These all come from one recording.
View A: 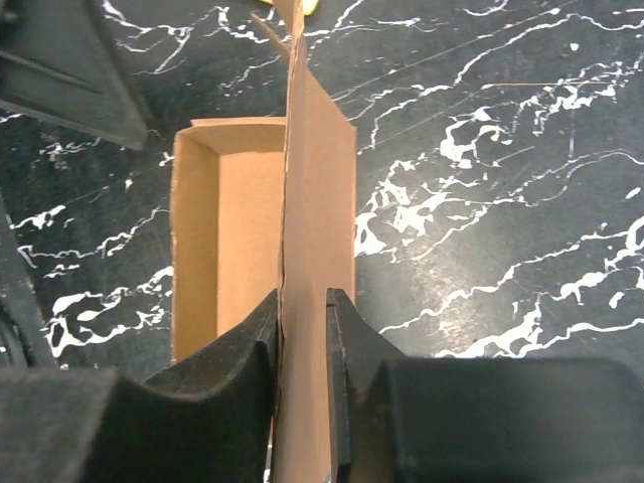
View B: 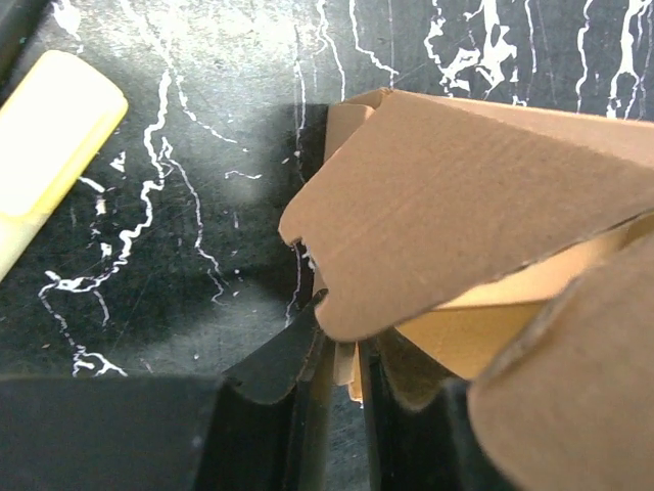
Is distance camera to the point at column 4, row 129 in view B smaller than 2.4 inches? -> nope
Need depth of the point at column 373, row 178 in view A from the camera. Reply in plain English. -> 12 inches from the camera.
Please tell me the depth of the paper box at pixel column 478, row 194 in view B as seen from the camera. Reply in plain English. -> Roughly 4 inches.
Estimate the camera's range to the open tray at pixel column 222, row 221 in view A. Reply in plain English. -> 12 inches, roughly.
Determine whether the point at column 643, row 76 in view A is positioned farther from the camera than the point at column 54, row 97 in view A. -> yep
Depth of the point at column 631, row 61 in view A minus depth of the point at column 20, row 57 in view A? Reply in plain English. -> Depth difference is 3 inches.
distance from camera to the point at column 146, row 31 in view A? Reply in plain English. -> 12 inches, roughly.
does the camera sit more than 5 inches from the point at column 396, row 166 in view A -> yep
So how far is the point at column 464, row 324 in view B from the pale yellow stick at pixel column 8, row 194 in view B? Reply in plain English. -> Just about 8 inches.
